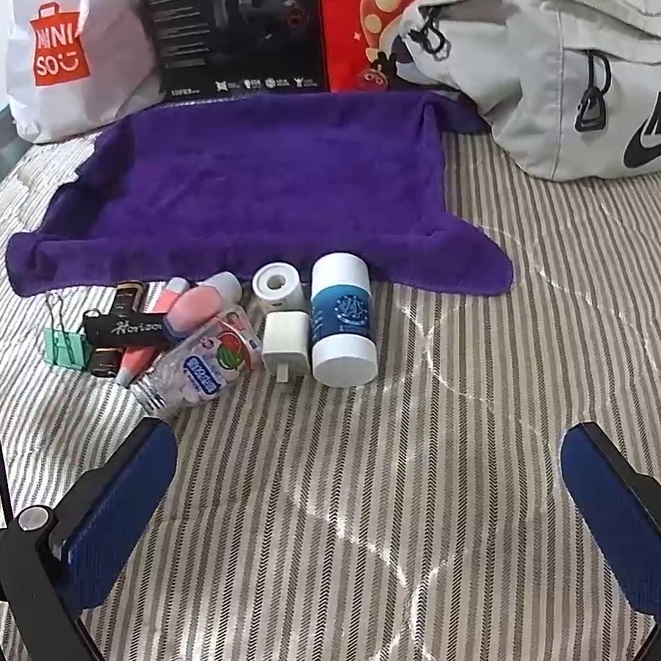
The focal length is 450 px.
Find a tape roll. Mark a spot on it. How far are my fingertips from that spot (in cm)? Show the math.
Where the fingertips would meet: pixel (372, 416), depth ≈ 12.9 cm
Tape roll: pixel (277, 285), depth ≈ 27.9 cm
Ahead = object depth - fingertip depth = 27.9 - 12.9 = 15.0 cm
Right of the fingertips ≈ -5.8 cm
Down from the fingertips ≈ -4.1 cm
Distance = √(ahead² + right² + down²) = √(15.0² + (-5.8)² + (-4.1)²) = 16.6 cm
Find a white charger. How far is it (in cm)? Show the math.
Location: (285, 331)
Edges: (285, 310), (286, 382)
Size in pixels = √((286 - 285)² + (382 - 310)²) = 72 px
Real size ≈ 4.1 cm
Depth = focal length · real size / size in pixels = 450 · 4.1 / 72 = 25.6 cm
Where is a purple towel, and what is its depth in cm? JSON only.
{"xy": [191, 192], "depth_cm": 37.4}
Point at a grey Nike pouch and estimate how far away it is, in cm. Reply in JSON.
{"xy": [590, 73], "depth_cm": 28.7}
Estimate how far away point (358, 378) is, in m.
0.251
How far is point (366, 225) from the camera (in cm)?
33.3
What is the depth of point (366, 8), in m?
0.382
